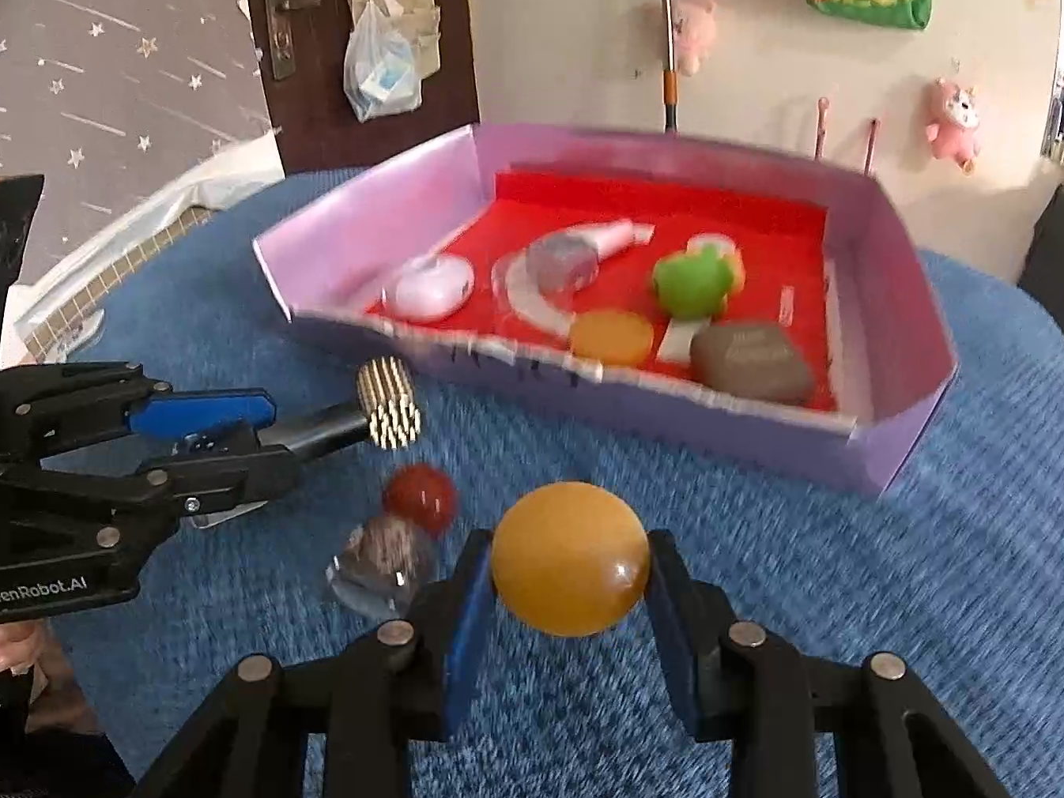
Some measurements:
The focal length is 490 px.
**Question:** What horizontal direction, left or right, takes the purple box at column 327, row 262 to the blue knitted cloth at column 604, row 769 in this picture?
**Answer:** right

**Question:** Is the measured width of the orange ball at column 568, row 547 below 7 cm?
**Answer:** yes

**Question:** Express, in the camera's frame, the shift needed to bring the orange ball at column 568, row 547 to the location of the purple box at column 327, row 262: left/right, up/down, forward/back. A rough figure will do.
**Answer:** 14 cm to the left, 12 cm up, 15 cm forward

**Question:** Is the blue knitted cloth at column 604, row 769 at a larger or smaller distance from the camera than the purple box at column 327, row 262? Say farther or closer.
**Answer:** closer

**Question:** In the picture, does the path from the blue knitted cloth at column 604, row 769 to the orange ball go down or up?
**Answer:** up

